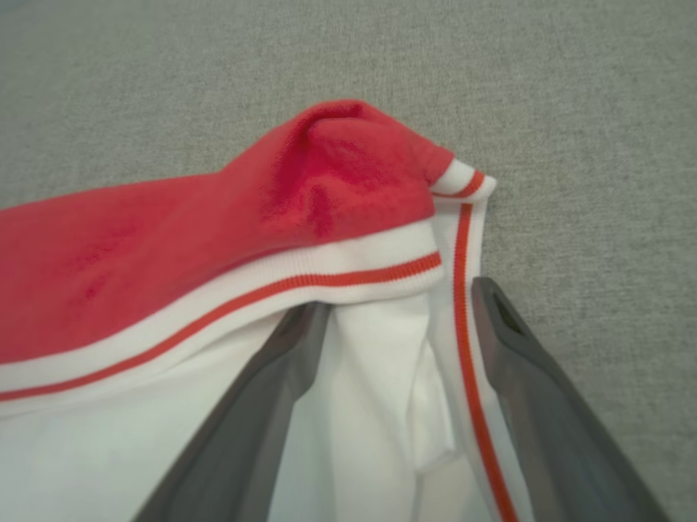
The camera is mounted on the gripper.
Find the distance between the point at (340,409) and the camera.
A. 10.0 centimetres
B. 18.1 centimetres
A
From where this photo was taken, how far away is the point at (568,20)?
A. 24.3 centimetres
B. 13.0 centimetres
B
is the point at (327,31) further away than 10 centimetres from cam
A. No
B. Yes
B
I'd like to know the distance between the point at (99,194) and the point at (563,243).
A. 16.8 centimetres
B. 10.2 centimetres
A
